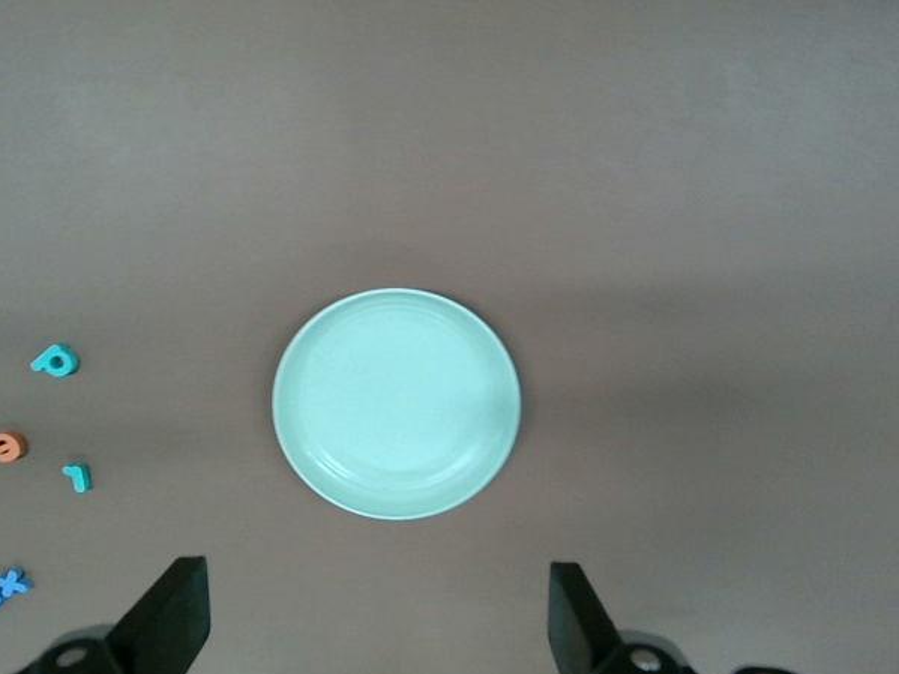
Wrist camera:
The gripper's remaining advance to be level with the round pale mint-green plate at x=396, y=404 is 0.324 metres.
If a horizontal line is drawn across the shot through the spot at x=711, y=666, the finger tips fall above it.
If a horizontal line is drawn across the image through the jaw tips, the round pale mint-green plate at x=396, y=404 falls above it.
